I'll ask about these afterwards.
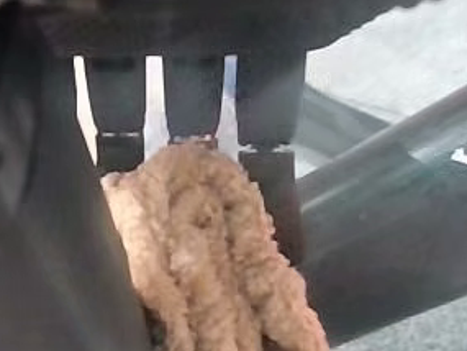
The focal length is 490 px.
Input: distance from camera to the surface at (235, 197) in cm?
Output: 10.4cm from the camera.
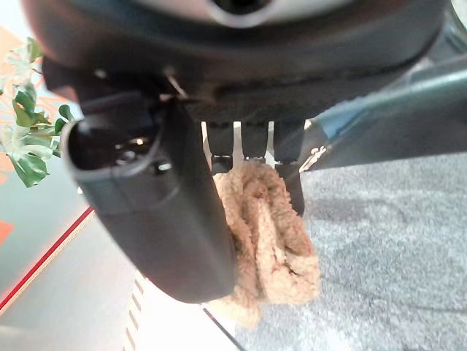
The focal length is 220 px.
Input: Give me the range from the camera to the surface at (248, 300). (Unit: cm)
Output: Depth: 9.4cm.
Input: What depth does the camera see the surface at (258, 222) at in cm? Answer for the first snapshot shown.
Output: 10.2cm from the camera.
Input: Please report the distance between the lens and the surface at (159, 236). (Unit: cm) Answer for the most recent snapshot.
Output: Somewhere near 6.0cm.
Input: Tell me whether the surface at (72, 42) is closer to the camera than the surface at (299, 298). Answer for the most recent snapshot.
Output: Yes
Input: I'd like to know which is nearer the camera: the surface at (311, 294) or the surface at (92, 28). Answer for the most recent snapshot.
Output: The surface at (92, 28), it seems.
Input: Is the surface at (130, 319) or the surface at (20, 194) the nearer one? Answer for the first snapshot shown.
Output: Pretty sure it's the surface at (20, 194).
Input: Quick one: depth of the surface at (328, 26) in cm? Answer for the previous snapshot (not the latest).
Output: That's 6.8cm.
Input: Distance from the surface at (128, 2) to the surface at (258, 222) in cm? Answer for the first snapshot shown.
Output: That's roughly 5.8cm.
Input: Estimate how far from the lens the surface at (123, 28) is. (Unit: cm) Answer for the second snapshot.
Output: Around 4.1cm.
